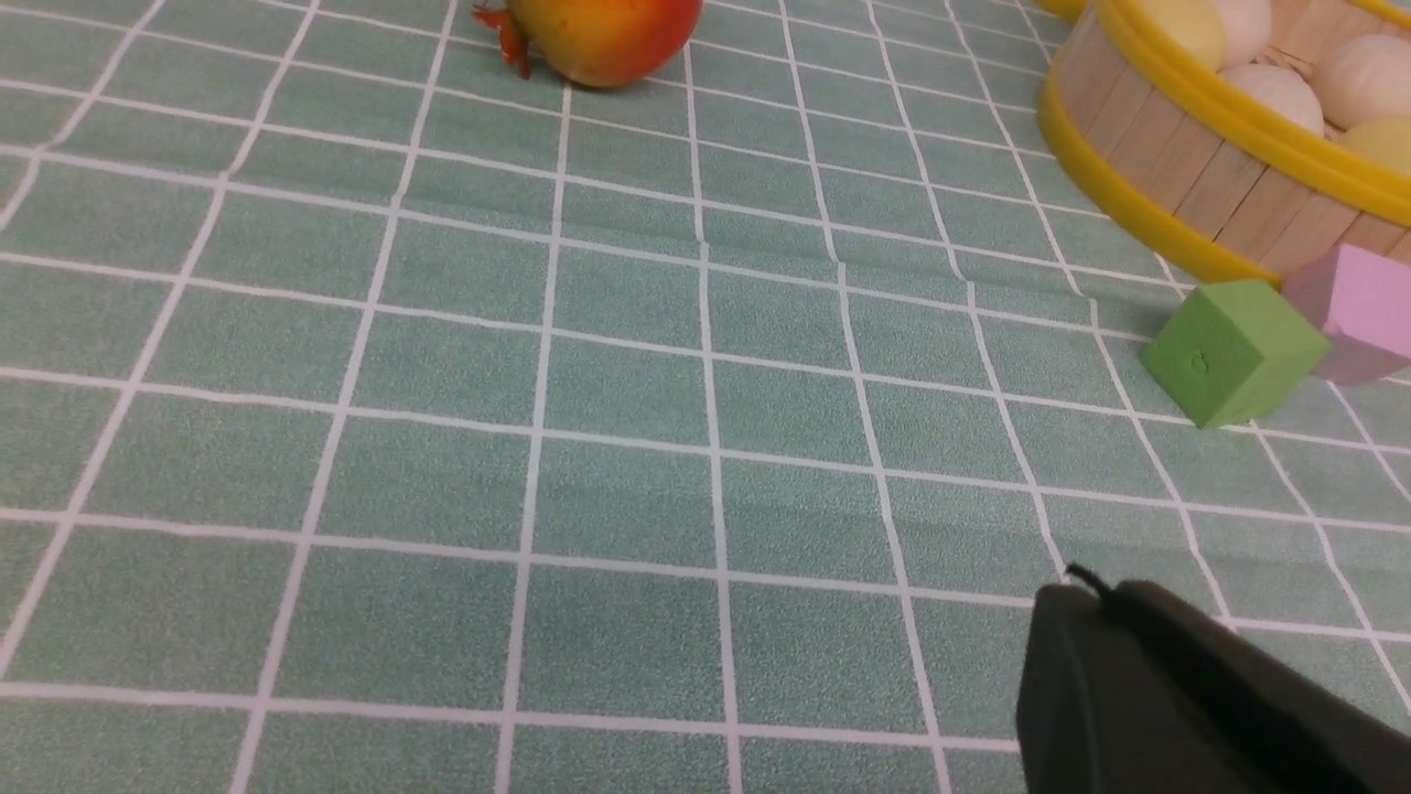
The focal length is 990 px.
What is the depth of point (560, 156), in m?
0.33
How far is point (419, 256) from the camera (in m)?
0.28
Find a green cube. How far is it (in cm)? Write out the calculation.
Location: (1232, 351)
Edge pixels: (1180, 408), (1284, 297)
Apparent span = √((1284 − 1180)² + (408 − 297)²) = 152 px
Real span ≈ 4.8 cm
Distance = focal length × real span / apparent span = 990 × 4.8 / 152 = 31.3 cm
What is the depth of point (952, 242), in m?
0.35
